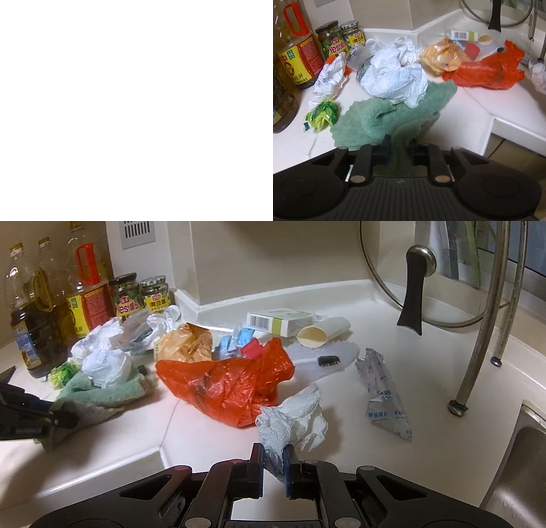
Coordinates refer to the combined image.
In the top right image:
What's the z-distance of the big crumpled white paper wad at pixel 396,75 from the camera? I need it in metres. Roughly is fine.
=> approx. 0.18 m
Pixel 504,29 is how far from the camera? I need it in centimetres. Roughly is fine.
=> approx. 47 cm
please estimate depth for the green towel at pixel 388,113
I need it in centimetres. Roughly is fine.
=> approx. 19 cm
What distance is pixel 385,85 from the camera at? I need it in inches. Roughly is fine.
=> approx. 7 in
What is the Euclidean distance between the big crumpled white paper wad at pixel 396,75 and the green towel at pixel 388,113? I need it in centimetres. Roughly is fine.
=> approx. 5 cm
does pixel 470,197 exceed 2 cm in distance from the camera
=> yes
